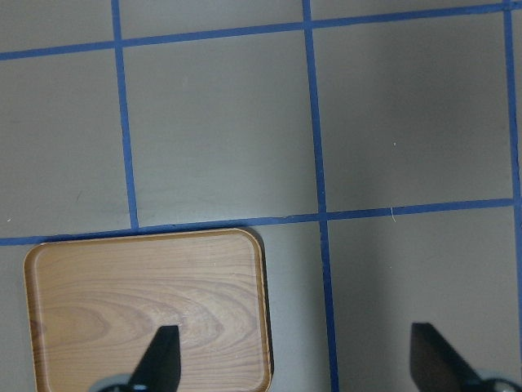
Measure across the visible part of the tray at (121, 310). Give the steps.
Physical size ~ 31.8 cm
Edge pixels: (29, 327), (268, 308)
Size in pixels = sqrt((268 - 29)**2 + (327 - 308)**2) = 240 px
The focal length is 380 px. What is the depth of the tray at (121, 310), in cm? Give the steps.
Distance from the camera = focal length * physical size / size in pixels = 380 * 31.8 / 240 = 50.4 cm
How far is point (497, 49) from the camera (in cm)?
46.7
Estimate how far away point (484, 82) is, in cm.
46.9
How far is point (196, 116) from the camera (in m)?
0.485
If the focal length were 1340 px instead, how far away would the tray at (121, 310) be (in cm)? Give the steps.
Distance from the camera = focal length * physical size / size in pixels = 1340 * 31.8 / 240 = 177.6 cm
